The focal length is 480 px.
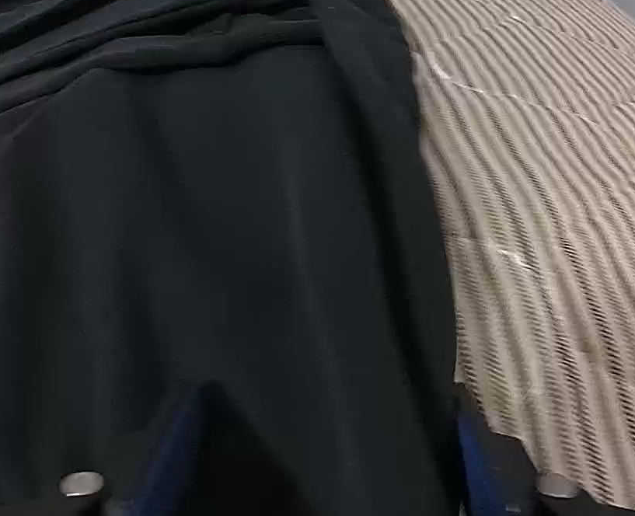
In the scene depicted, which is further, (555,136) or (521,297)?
(555,136)

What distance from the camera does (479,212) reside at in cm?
15.9

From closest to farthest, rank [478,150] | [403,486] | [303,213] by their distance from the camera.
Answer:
[403,486]
[303,213]
[478,150]

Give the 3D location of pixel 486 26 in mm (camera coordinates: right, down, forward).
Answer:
(97, -133, 245)

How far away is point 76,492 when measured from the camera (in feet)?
0.22

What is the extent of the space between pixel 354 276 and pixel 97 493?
0.09 meters

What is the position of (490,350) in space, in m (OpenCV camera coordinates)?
(0.047, 0.025, 0.127)

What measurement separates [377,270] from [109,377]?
8.1 centimetres

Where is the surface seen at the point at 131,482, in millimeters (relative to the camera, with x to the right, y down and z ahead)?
(-32, 38, 73)

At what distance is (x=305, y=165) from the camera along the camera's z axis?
0.533 ft

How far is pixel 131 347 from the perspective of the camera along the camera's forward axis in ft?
0.42

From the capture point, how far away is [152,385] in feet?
0.40

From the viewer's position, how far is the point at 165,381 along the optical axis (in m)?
0.12

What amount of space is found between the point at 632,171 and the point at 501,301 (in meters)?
0.09

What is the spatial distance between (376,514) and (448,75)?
0.628 feet

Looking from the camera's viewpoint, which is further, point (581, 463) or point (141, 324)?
point (141, 324)

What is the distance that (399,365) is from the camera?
11.9cm

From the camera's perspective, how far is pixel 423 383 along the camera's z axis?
0.384 feet

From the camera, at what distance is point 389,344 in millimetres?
122

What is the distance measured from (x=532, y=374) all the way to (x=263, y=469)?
75mm

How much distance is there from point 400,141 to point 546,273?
6.7 centimetres

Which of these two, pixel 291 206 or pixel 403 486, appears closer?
pixel 403 486

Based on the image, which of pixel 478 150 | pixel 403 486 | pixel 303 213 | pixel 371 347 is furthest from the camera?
pixel 478 150
